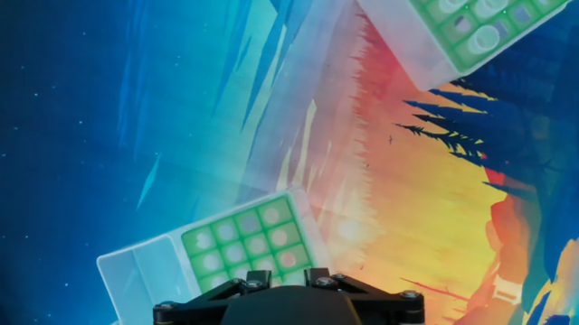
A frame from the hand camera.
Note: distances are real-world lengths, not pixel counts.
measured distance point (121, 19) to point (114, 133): 0.12 m
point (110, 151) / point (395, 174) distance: 0.30 m
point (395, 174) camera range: 0.42 m
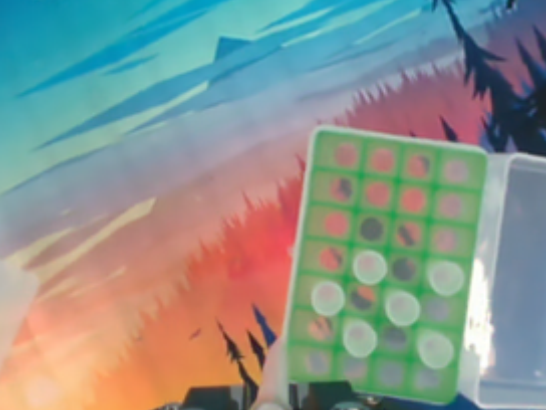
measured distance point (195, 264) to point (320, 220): 0.16 m
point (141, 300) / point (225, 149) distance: 0.11 m
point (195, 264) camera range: 0.58 m
